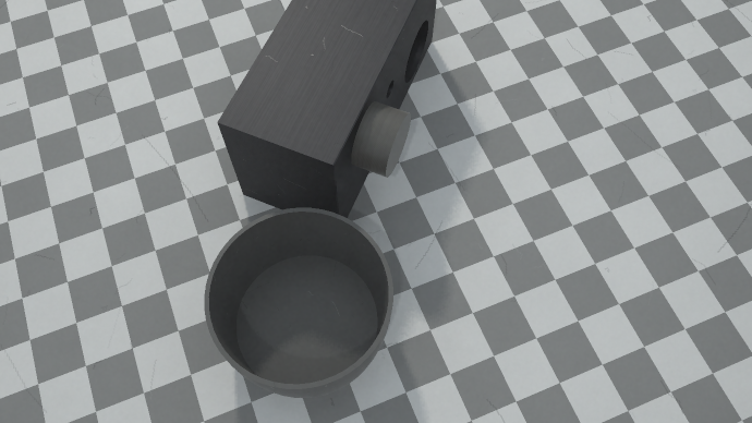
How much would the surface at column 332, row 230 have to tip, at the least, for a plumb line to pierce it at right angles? 86°.
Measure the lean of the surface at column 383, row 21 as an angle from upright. 90°.
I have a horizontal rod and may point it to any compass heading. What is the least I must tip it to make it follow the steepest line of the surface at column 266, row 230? 87°.
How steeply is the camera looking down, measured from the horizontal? 65°.
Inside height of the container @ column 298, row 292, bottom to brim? 41 mm.
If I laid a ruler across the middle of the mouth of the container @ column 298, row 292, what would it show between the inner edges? 75 mm.
